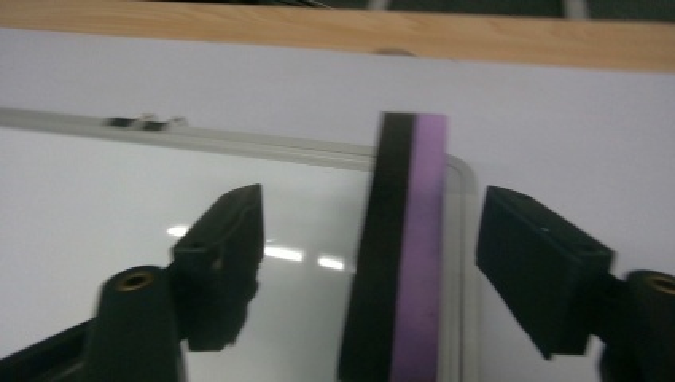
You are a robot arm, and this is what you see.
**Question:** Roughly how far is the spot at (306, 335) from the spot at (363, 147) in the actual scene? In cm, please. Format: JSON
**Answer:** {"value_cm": 10.8}

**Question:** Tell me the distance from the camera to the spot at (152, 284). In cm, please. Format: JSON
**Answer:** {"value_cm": 6.4}

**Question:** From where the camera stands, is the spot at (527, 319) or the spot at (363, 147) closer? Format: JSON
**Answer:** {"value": "spot at (527, 319)"}

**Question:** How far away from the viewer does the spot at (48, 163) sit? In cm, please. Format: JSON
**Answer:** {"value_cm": 21.8}

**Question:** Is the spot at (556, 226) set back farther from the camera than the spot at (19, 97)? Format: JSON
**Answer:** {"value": false}

